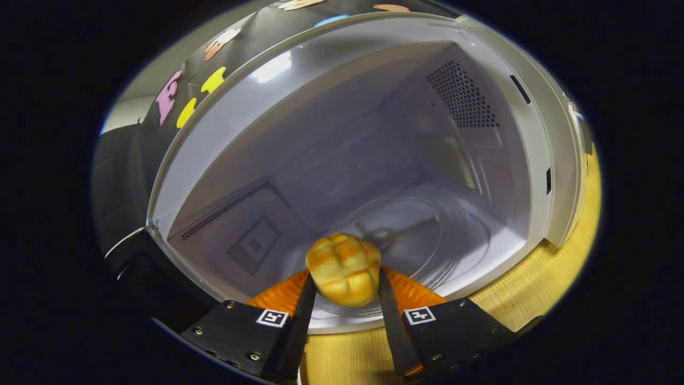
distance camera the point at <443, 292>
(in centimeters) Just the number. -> 9.3
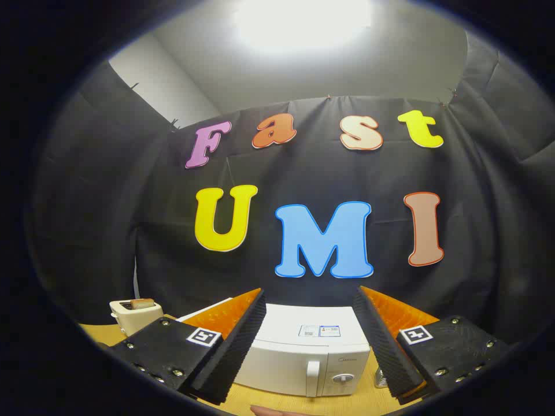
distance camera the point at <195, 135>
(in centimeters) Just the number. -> 102.1
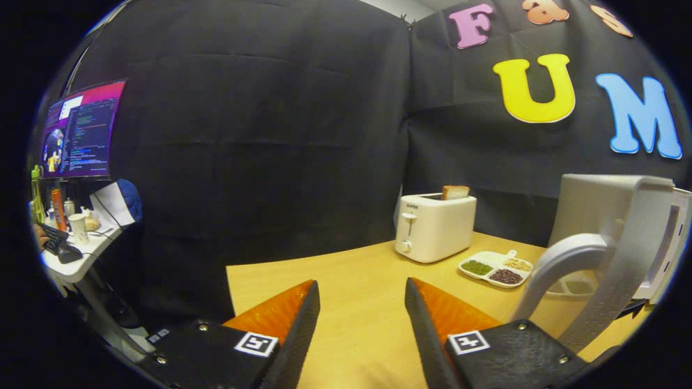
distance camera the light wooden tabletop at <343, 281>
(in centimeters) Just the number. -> 40.7
